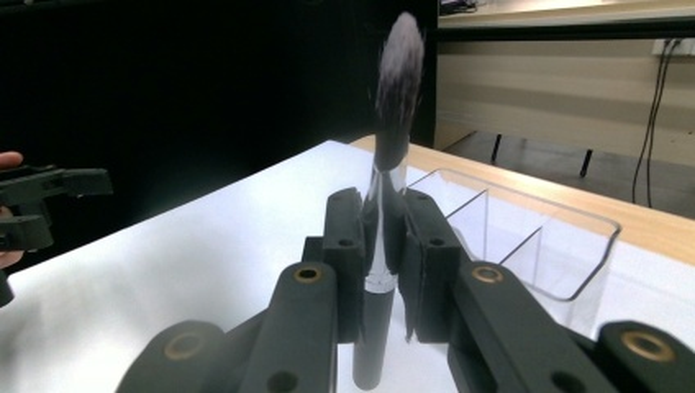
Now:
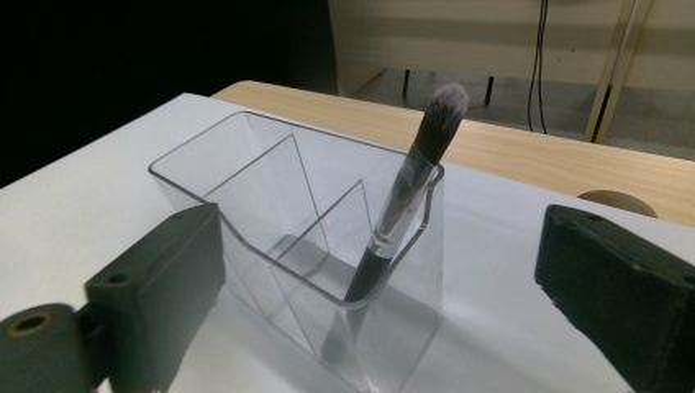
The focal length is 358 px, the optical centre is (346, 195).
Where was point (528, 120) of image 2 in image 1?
[632, 197]
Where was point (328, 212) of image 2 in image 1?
[519, 244]
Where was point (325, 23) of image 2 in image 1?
[431, 87]
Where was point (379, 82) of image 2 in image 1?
[468, 142]
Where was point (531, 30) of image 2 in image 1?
[641, 108]
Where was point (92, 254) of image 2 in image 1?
[284, 255]
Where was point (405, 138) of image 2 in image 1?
hidden
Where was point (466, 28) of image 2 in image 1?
[569, 102]
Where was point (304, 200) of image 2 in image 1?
[477, 236]
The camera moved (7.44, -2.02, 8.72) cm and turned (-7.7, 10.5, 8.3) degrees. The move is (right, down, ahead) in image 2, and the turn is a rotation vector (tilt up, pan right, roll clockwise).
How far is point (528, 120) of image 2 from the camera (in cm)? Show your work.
Match in image 1: (632, 197)
Lens distortion: small
Without the rotation = (632, 197) rotated by (7.7, -10.5, -8.3) degrees = (535, 118)
Shift in x = 535 - 528 = 7 px, too small to triangulate
Depth: about 145.0 cm
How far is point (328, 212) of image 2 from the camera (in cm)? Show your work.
Match in image 1: (519, 244)
Lens distortion: small
Without the rotation = (519, 244) rotated by (7.7, -10.5, -8.3) degrees = (445, 175)
Shift in x = 445 - 328 = 117 px
Pixels from centre = 445 - 346 = 99 px
Depth = (focal length * move right - pixels from centre * move ahead) / shift = (358 * 7.44 - 99 * 8.72) / 117 = (2663.52 - 863.28) / 117 = 1800.24 / 117 = 15.4 cm
